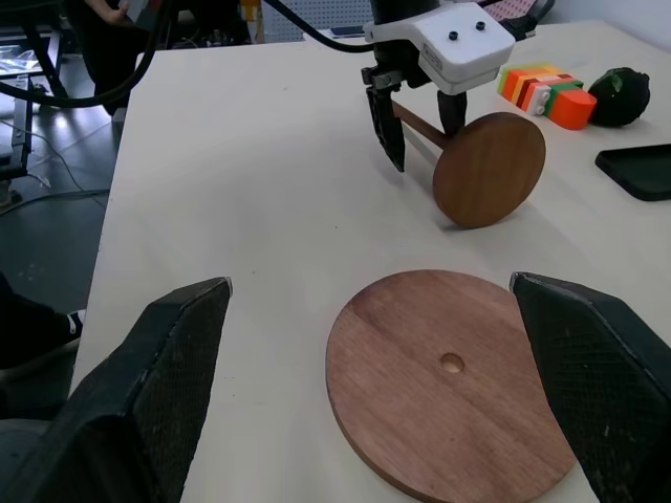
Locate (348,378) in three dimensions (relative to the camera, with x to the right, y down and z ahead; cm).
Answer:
(1.0, 6.8, 22.2)

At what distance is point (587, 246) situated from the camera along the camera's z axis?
0.32 meters

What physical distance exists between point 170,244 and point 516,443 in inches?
10.05

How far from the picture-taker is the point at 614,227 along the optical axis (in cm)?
34.0

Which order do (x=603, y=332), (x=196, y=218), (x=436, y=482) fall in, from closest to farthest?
(x=603, y=332)
(x=436, y=482)
(x=196, y=218)

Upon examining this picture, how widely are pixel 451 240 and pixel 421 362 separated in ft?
0.40

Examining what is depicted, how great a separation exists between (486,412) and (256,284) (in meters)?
0.16

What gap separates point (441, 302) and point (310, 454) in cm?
12.0

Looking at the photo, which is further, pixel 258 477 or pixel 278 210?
pixel 278 210

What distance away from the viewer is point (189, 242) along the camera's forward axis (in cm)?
30.9

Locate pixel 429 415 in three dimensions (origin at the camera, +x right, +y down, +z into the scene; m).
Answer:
(0.050, 0.083, 0.209)

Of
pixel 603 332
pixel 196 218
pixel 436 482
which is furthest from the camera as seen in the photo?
pixel 196 218

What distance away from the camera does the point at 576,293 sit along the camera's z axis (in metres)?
0.08

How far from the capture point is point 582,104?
1.436 feet

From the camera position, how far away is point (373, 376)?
0.730 ft

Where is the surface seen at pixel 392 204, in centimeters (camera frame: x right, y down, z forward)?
(5.2, -3.9, 34.8)

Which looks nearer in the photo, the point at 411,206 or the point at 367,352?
the point at 367,352

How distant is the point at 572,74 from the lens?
0.57 metres

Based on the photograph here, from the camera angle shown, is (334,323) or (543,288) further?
(334,323)

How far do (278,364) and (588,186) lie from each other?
0.33 meters

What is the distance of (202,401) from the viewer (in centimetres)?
8.2

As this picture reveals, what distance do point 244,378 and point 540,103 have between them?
0.45 meters

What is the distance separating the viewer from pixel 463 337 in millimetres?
242
